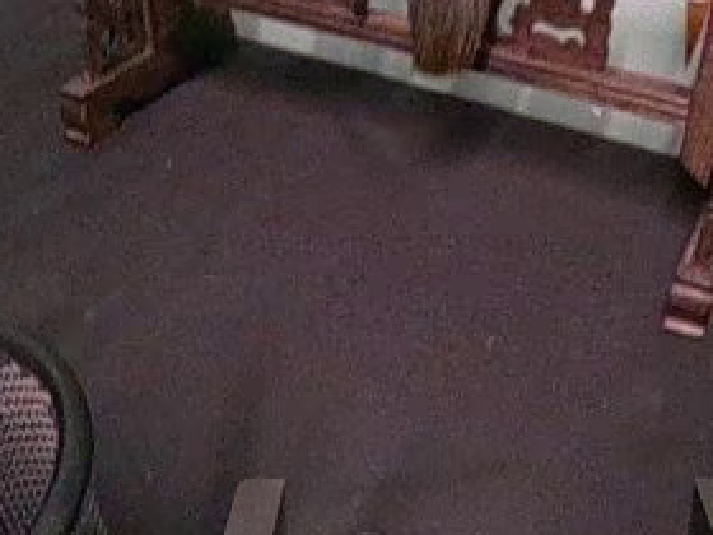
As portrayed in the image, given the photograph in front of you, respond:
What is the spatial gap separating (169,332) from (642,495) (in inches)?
6.11

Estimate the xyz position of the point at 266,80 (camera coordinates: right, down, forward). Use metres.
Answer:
(-0.040, -0.085, 0.455)

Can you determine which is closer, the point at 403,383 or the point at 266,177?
the point at 403,383

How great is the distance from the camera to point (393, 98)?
1.444ft

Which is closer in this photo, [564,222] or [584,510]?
[584,510]

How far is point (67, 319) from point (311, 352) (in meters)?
0.082

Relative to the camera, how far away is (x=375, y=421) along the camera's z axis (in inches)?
11.73

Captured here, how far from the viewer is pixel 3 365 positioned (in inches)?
7.66

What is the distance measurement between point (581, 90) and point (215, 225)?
0.141 m

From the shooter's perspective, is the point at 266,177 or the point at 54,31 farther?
the point at 54,31

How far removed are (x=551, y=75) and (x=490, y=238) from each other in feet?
0.206

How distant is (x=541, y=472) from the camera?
280mm

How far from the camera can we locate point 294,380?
311 millimetres

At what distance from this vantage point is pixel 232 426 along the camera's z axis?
0.981ft

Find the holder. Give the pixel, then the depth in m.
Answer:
[77,459], 0.164 m

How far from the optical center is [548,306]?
1.088ft

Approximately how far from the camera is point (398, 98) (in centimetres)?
44.0

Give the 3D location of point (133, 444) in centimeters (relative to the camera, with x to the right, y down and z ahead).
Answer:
(-6.2, 5.0, 29.5)
